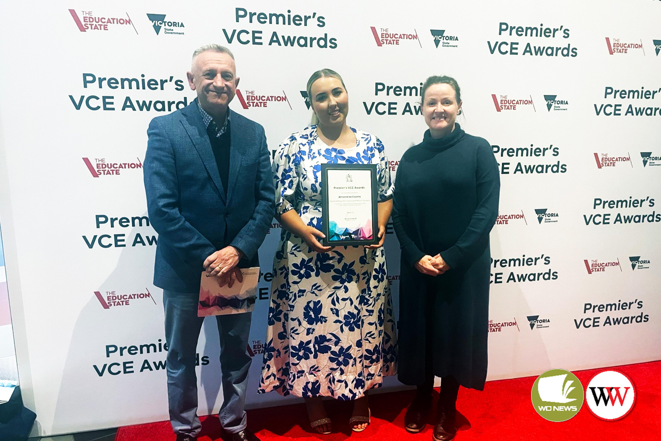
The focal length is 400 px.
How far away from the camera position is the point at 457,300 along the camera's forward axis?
6.70ft

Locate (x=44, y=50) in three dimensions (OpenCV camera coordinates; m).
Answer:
(-1.43, -0.84, 2.00)

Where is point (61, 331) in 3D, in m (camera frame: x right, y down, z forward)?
(-1.48, 0.61, 2.21)

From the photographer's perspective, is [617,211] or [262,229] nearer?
[262,229]

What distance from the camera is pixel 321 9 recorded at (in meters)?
2.22

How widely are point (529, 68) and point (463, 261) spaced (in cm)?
139

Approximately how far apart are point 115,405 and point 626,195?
3.55m

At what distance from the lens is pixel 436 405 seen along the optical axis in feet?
7.98

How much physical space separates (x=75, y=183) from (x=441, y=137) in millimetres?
1926

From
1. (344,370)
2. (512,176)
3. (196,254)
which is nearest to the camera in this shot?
(196,254)

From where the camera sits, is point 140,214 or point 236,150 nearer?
point 236,150

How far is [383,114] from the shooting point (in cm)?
239

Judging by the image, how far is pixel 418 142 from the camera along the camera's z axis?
2.47m

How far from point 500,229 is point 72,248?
8.33 feet

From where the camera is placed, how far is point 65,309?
7.23ft

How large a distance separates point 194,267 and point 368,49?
1.53m

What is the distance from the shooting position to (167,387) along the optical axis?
231cm

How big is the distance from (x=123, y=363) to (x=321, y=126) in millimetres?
1749

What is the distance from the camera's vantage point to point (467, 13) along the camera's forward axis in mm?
2377

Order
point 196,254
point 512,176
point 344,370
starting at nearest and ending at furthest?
1. point 196,254
2. point 344,370
3. point 512,176

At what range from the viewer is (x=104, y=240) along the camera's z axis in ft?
7.21

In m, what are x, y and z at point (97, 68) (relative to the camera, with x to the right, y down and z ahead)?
(-1.19, -0.78, 2.06)

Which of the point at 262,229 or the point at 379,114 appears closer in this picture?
the point at 262,229
